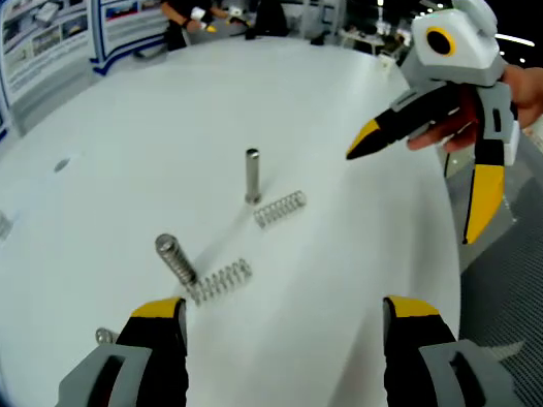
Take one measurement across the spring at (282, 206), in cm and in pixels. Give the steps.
True size ≈ 5.4 cm
Opposite edges: (256, 221), (304, 195)
Size in the image = √((304 − 256)² + (221 − 195)²) = 55 px
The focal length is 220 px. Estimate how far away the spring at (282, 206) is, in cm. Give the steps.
Depth = focal length × true size ÷ size in the image = 220 × 5.4 ÷ 55 = 21.6 cm
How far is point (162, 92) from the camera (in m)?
0.42
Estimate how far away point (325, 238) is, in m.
0.20
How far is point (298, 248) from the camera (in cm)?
18.6
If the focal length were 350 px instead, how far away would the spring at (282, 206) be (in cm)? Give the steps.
Depth = focal length × true size ÷ size in the image = 350 × 5.4 ÷ 55 = 34.4 cm
